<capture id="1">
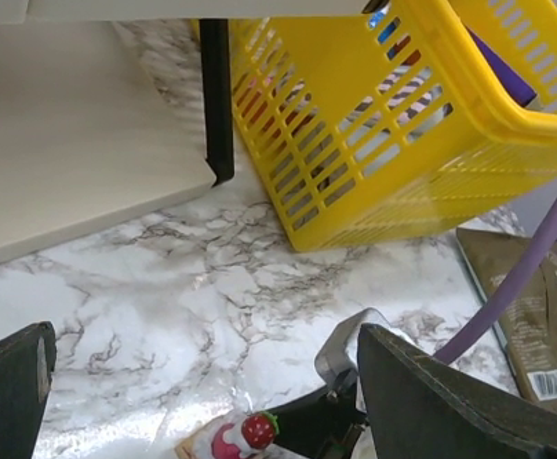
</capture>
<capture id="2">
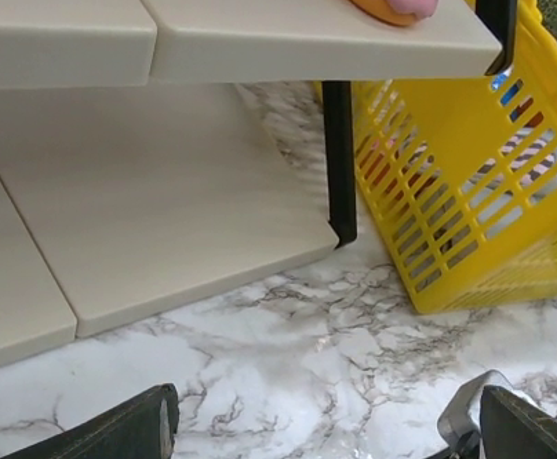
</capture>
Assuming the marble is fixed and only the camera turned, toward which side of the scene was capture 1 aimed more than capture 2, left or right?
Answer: Right.
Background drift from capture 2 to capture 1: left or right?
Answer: Left.
